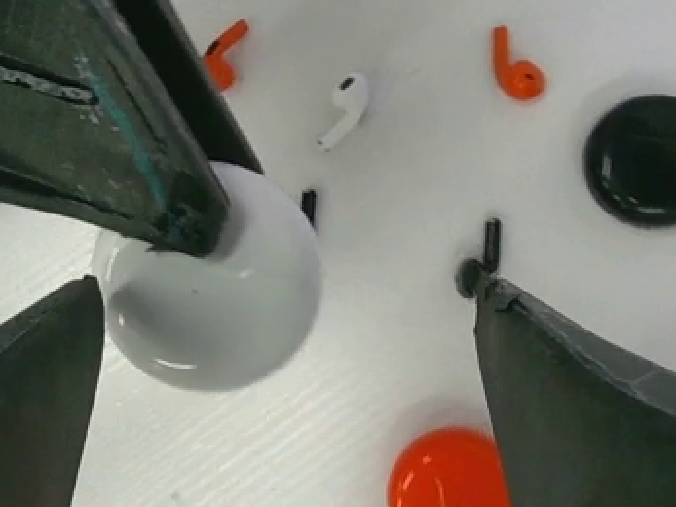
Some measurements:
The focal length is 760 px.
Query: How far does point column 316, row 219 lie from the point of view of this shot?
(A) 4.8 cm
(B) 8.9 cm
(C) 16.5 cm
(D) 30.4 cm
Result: (D) 30.4 cm
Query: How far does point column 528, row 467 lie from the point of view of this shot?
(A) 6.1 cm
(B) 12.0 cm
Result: (B) 12.0 cm
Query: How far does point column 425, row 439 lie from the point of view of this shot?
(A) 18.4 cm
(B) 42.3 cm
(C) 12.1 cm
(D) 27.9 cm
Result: (D) 27.9 cm
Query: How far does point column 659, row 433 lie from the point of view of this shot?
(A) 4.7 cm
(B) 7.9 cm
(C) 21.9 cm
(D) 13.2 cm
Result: (B) 7.9 cm
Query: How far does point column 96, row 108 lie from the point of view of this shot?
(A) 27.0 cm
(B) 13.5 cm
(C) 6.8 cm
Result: (B) 13.5 cm
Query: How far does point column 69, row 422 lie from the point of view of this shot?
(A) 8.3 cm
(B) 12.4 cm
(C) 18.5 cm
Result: (B) 12.4 cm
